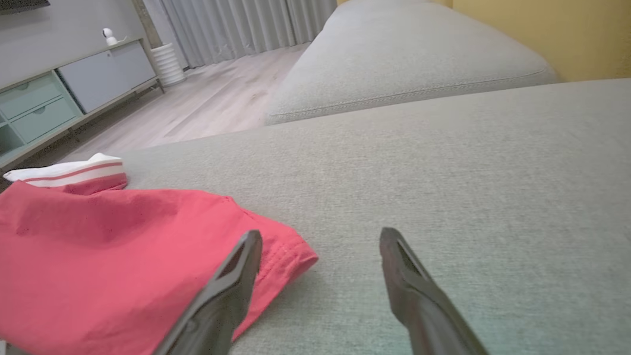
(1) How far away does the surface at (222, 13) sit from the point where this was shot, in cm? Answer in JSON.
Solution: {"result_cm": 351.3}
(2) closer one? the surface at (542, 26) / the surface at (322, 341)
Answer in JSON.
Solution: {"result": "surface at (322, 341)"}
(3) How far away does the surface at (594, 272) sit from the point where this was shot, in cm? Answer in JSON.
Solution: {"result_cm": 13.2}
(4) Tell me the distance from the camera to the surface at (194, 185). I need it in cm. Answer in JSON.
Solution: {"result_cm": 28.5}
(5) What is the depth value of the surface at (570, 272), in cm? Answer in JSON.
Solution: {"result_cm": 13.4}
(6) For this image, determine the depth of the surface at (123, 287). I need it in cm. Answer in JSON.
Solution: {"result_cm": 16.7}
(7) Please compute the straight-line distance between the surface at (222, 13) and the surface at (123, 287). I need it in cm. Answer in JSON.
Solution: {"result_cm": 396.2}
